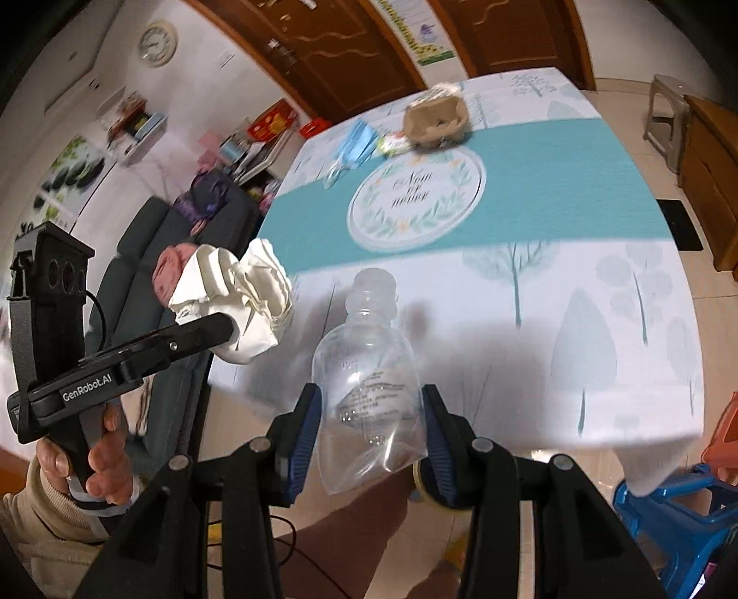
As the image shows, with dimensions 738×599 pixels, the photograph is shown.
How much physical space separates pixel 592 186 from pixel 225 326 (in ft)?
1.192

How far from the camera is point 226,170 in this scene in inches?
76.24

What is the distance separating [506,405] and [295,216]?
45.3cm

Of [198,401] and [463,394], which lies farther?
[198,401]

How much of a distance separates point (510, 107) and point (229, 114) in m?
2.392

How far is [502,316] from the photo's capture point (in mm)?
224

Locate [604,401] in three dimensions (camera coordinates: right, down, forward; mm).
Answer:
(176, 63, 150)

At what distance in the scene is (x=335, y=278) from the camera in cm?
35.6

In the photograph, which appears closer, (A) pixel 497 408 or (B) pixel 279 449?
(B) pixel 279 449

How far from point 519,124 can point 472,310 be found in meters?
0.305

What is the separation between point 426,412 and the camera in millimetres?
108

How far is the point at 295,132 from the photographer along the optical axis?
175.5 centimetres

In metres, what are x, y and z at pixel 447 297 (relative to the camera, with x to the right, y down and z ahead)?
(0.073, -0.018, 0.260)

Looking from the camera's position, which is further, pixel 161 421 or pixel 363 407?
pixel 161 421

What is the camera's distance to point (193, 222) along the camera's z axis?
178.4 centimetres

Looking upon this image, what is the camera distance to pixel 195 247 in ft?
4.899

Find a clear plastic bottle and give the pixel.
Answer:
[369,368]

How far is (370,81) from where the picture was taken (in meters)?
1.562
